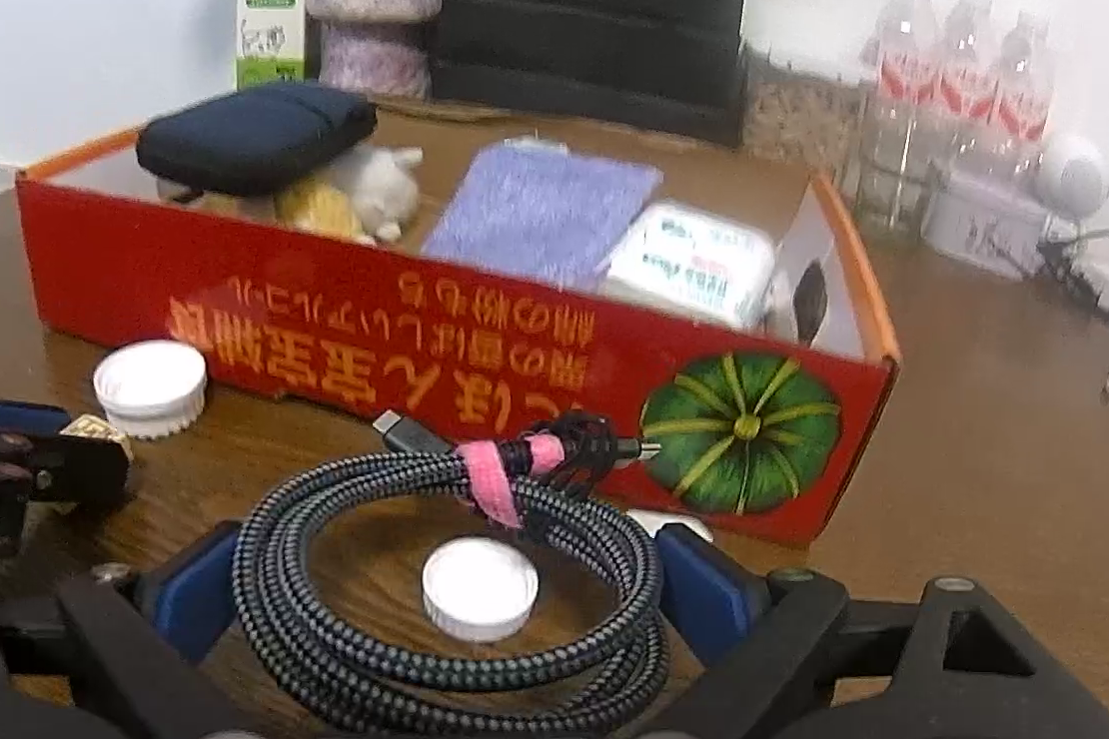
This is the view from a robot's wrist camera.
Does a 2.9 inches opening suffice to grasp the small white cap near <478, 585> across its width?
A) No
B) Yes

B

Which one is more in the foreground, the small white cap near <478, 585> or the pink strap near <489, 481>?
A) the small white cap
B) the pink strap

B

